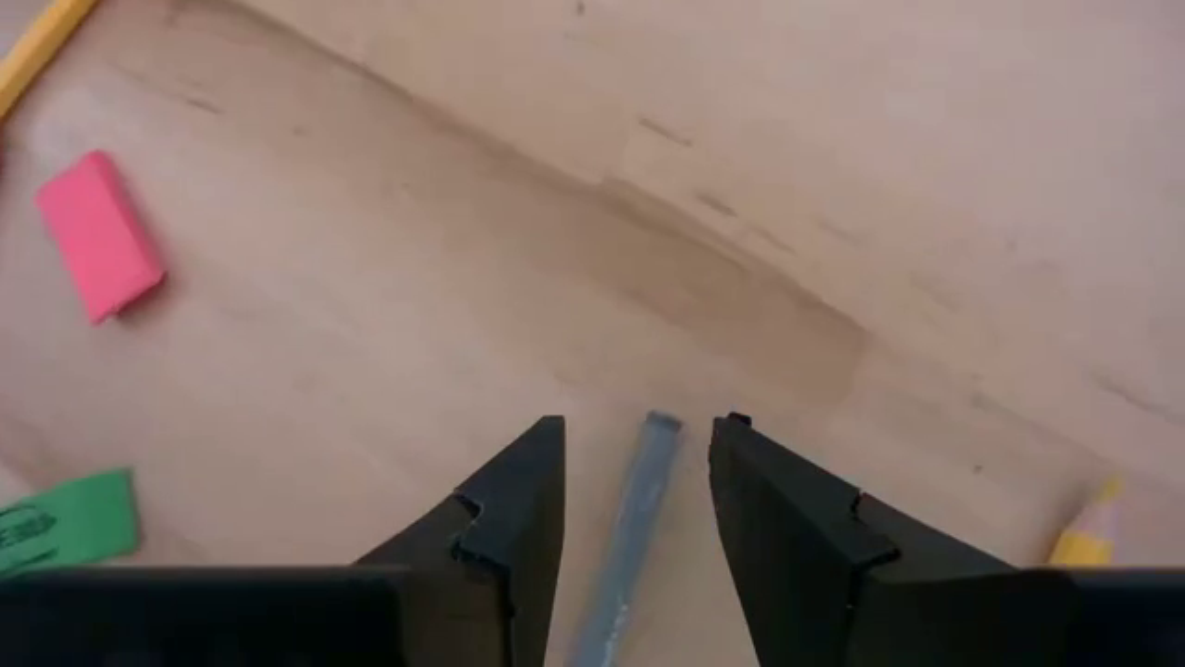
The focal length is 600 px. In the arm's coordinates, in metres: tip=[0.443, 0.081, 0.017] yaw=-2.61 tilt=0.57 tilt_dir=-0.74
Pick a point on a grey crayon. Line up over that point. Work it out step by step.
Grey crayon: pixel (632, 528)
Where the gripper would land: (655, 441)
Error right in the image ≈ -0.004 m
Error up in the image ≈ -0.019 m
Image right, in the arm's axes = (cos(yaw), sin(yaw)) = (cos(-2.61), sin(-2.61)) = (-0.862, -0.507)
Image up, in the arm's axes = (-sin(yaw), cos(yaw)) = (0.507, -0.862)
Move = error right * image right + error up * image up = -0.004 * (-0.862, -0.507) + (-0.019) * (0.507, -0.862) = (-0.006, 0.018) m
Target = tip + move = (0.443, 0.081) + (-0.006, 0.018) = (0.437, 0.099) m
Length of the move = sqrt((-0.006)^2 + 0.018^2) = 0.019 m
Lined up before the move (within 0.02 m)? 0.019 < 0.02, so yes
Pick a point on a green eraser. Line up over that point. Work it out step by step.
Green eraser: pixel (60, 523)
Where the gripper would land: (655, 441)
Error right in the image ≈ -0.144 m
Error up in the image ≈ -0.021 m
Image right, in the arm's axes = (cos(yaw), sin(yaw)) = (cos(-2.61), sin(-2.61)) = (-0.862, -0.507)
Image up, in the arm's axes = (-sin(yaw), cos(yaw)) = (0.507, -0.862)
Move = error right * image right + error up * image up = -0.144 * (-0.862, -0.507) + (-0.021) * (0.507, -0.862) = (0.113, 0.091) m
Target = tip + move = (0.443, 0.081) + (0.113, 0.091) = (0.556, 0.172) m
Length of the move = sqrt(0.113^2 + 0.091^2) = 0.145 m
Lined up before the move (within 0.02 m)? 0.145 >= 0.02, so no
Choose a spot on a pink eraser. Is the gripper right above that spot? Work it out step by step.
Pink eraser: pixel (99, 234)
Where the gripper would land: (655, 441)
Error right in the image ≈ -0.145 m
Error up in the image ≈ 0.053 m
Image right, in the arm's axes = (cos(yaw), sin(yaw)) = (cos(-2.61), sin(-2.61)) = (-0.862, -0.507)
Image up, in the arm's axes = (-sin(yaw), cos(yaw)) = (0.507, -0.862)
Move = error right * image right + error up * image up = -0.145 * (-0.862, -0.507) + 0.053 * (0.507, -0.862) = (0.152, 0.028) m
Target = tip + move = (0.443, 0.081) + (0.152, 0.028) = (0.595, 0.109) m
Length of the move = sqrt(0.152^2 + 0.028^2) = 0.155 m
Lined up (within 0.02 m)? 0.155 >= 0.02, so no
